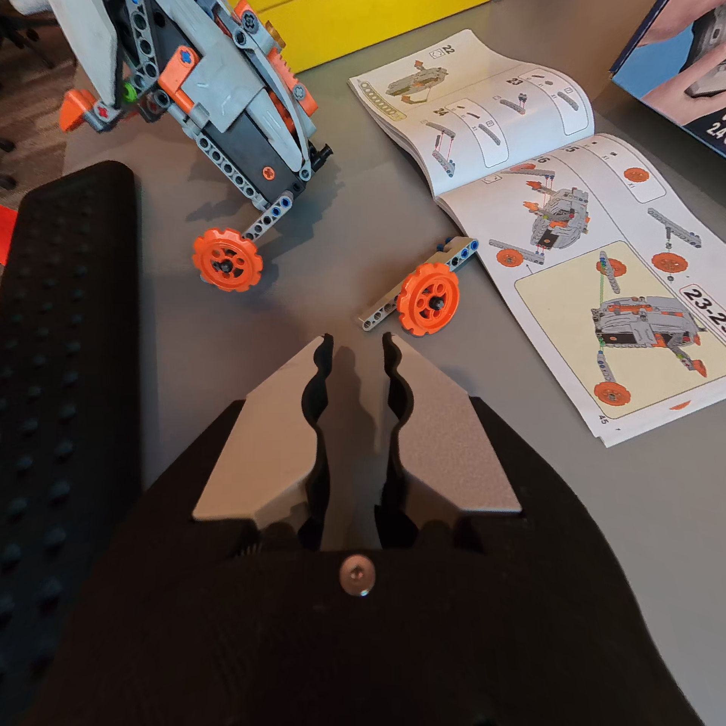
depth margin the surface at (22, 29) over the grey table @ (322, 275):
2051 millimetres
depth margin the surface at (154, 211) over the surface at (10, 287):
42 millimetres
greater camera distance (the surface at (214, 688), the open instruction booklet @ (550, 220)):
the open instruction booklet @ (550, 220)
